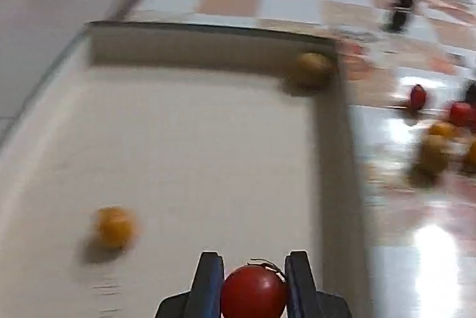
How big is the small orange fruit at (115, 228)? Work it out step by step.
Physical span ≈ 2.2 cm
Opposite edges: (115, 206), (115, 252)
Span in pixels = 252 - 206 = 46 px
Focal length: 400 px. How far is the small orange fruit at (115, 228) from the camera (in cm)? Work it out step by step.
Distance from the camera = focal length × physical span / span in pixels = 400 × 2.2 / 46 = 19.1 cm
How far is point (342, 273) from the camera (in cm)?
18.9
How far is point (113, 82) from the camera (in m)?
0.292
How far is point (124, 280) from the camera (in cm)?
18.1
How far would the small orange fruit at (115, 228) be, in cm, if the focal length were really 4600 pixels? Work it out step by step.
Distance from the camera = focal length × physical span / span in pixels = 4600 × 2.2 / 46 = 220.0 cm
